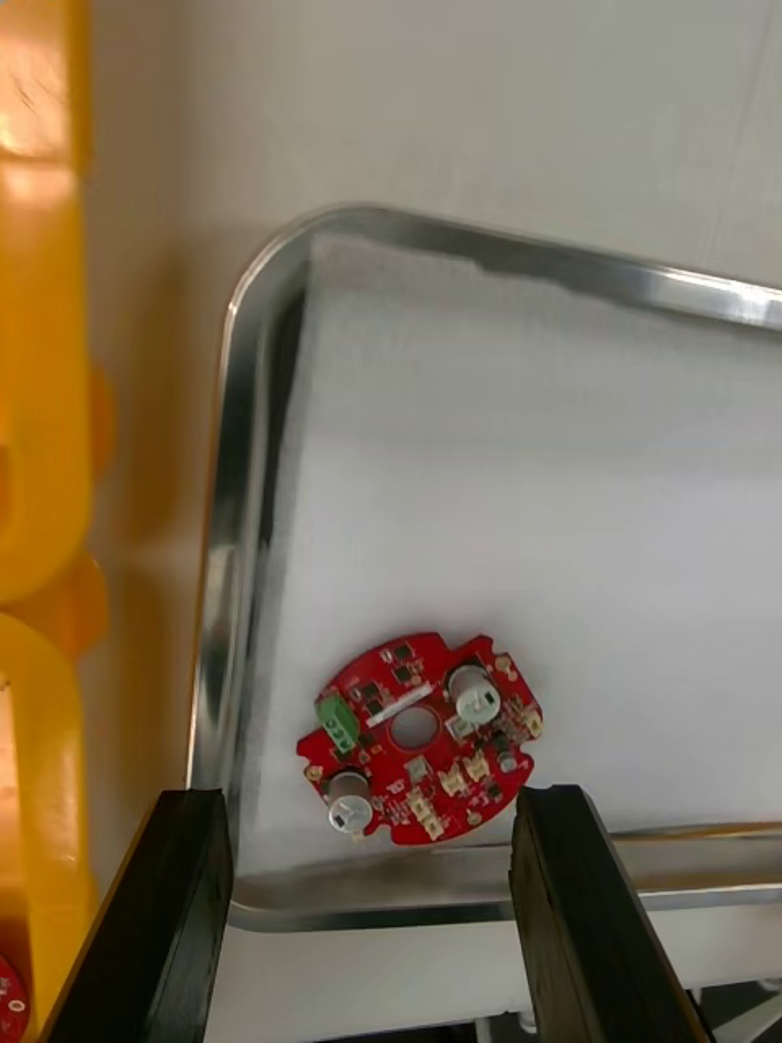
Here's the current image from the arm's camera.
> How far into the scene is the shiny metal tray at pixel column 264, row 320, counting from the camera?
6.7 in.
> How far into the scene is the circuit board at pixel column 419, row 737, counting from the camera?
9.9 in.
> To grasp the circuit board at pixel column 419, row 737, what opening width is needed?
3.6 in.
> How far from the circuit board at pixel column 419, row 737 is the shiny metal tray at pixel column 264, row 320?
6.6 in.
